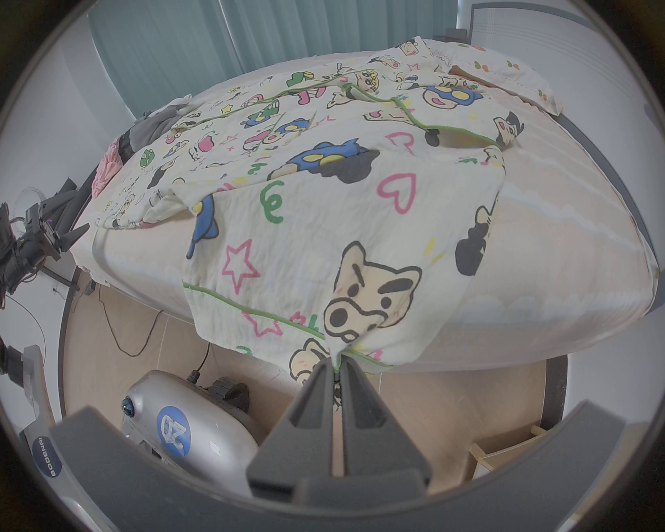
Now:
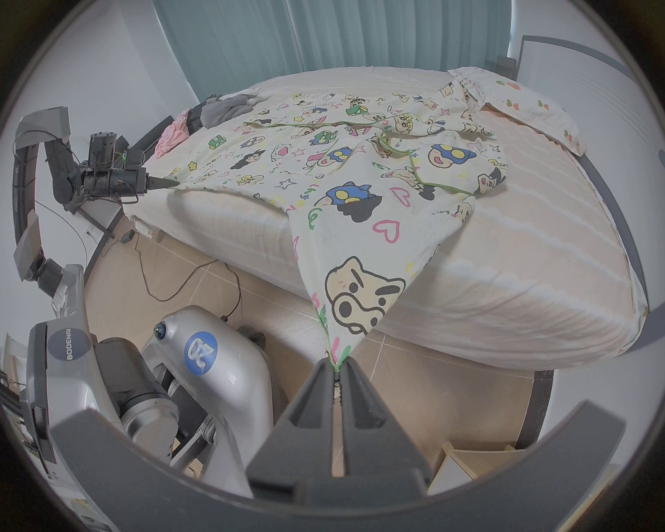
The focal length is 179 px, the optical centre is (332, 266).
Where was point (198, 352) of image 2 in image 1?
[171, 431]
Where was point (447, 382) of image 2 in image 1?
[461, 386]
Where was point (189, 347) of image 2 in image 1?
[160, 426]
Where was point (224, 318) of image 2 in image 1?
[195, 374]
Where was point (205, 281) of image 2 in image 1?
[170, 327]
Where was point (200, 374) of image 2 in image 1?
[181, 456]
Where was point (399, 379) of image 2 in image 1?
[409, 397]
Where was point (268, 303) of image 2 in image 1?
hidden
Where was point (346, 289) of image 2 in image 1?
moved
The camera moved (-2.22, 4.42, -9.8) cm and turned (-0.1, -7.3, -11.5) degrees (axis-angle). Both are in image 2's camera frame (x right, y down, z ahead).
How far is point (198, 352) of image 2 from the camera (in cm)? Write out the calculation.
Same point in image 1: (171, 431)
Lens distortion: too large to triangulate
Depth by eye ≈ 30.8 cm
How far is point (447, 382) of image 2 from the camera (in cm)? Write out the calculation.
Same point in image 1: (461, 386)
Lens distortion: too large to triangulate
Depth by eye ≈ 41.3 cm
